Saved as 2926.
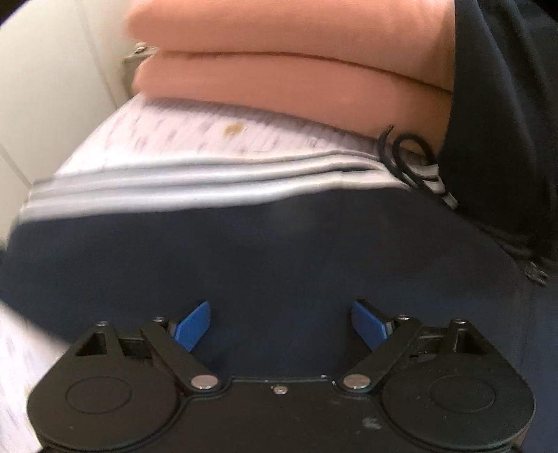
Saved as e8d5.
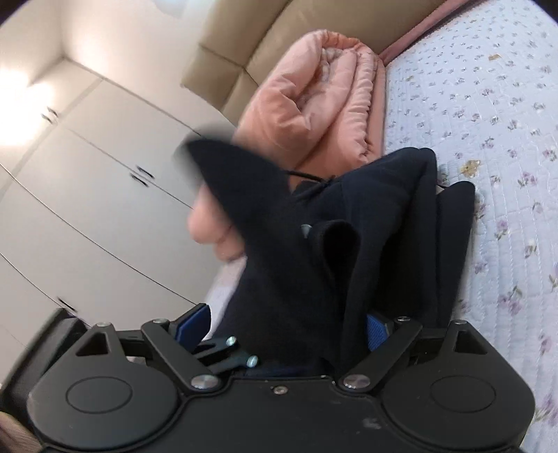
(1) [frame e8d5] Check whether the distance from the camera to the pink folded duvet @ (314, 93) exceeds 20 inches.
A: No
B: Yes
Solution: A
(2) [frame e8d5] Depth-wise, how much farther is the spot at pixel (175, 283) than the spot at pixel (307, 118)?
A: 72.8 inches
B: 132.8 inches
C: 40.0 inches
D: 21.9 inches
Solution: C
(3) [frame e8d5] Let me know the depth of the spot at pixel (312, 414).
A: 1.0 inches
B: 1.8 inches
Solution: B
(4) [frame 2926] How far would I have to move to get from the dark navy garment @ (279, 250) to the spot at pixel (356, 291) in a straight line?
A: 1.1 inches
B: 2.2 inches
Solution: B
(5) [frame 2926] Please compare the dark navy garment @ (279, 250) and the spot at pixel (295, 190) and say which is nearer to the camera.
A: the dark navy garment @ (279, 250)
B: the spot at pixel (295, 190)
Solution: A
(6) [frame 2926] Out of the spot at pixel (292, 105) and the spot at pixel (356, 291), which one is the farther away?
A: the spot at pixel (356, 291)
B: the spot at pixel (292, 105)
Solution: B
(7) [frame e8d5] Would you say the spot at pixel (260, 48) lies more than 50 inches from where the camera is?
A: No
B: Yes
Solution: A
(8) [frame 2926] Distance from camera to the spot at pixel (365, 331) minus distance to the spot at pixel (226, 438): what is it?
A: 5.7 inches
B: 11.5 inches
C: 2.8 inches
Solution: C
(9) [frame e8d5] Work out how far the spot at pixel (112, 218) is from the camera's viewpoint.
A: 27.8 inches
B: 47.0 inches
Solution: B
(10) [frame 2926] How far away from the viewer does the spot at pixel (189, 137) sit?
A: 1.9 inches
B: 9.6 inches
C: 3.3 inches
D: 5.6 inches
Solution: B
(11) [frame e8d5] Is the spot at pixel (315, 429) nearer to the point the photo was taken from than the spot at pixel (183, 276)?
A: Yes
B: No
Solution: A
